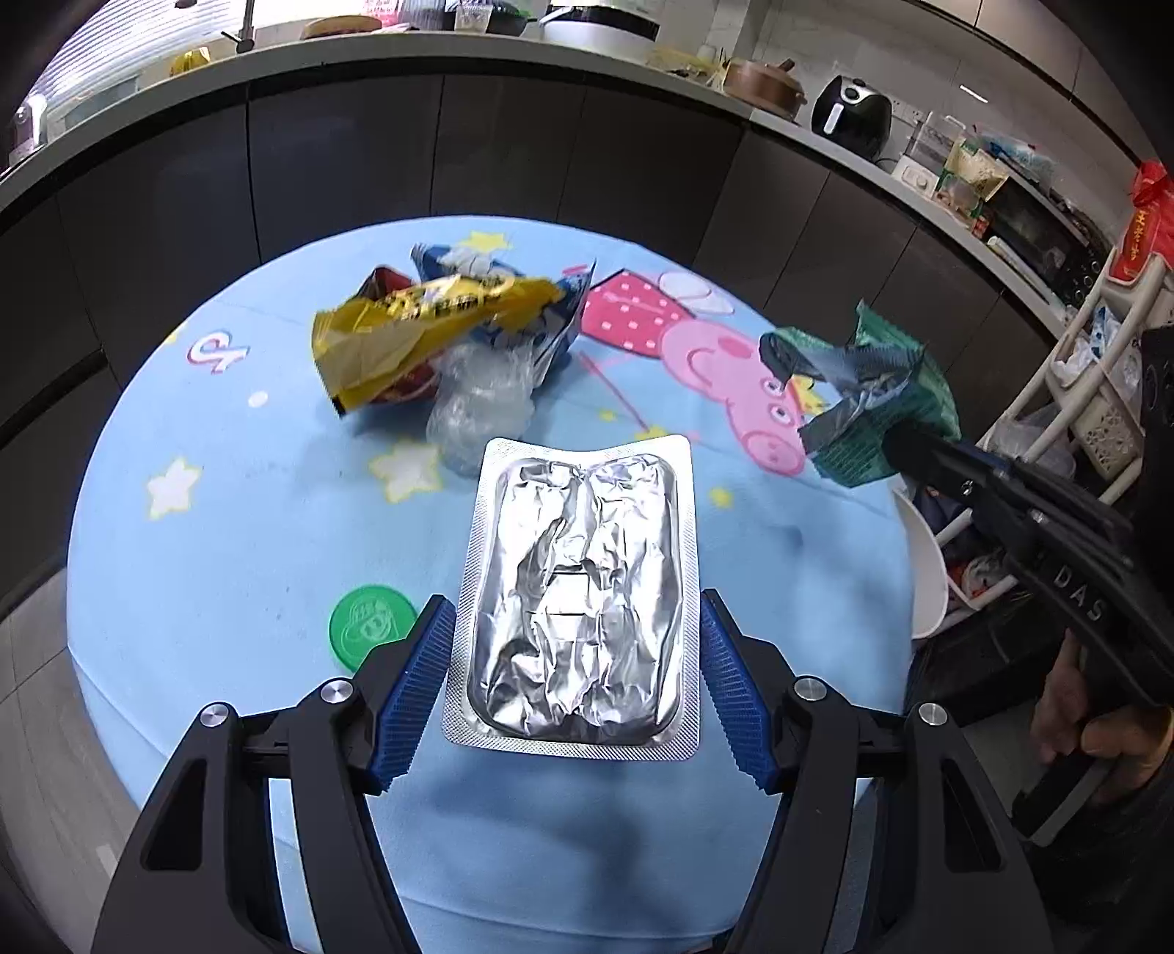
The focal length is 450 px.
Where in 3D space is the green round lid, relative to the camera? Use the camera axes x right, y down, z forward and give the answer in meters. -> (-0.076, 0.049, 0.151)
Measured from the camera, what are the coordinates of the flat silver foil pack along x right, y down, z forward? Please use meters. -> (0.001, 0.026, 0.114)
